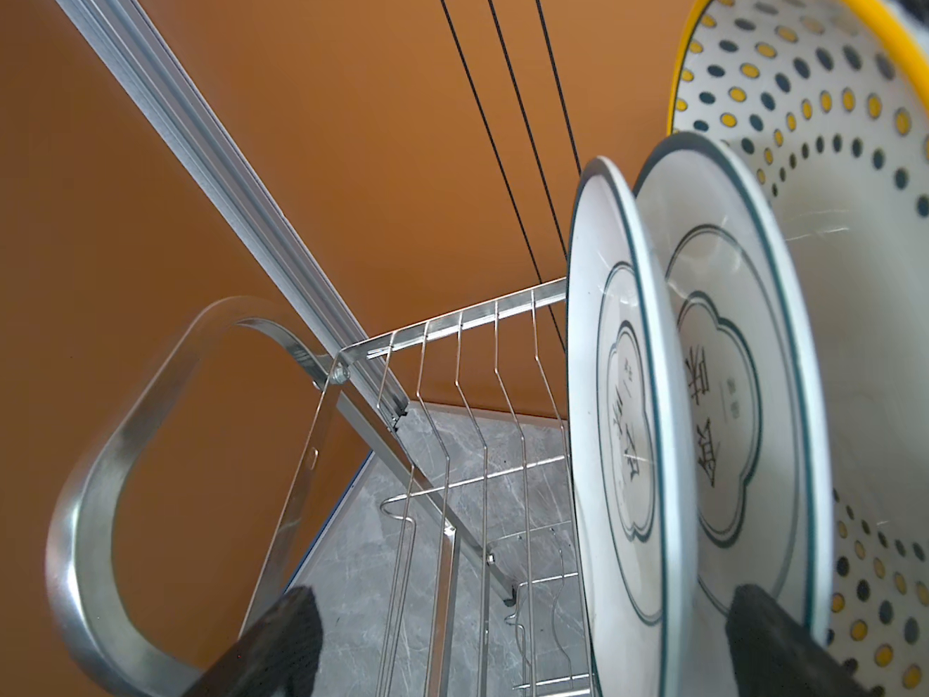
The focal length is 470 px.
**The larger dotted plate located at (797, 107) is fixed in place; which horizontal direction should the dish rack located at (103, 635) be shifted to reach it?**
right

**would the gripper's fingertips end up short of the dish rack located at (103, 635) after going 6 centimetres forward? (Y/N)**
N

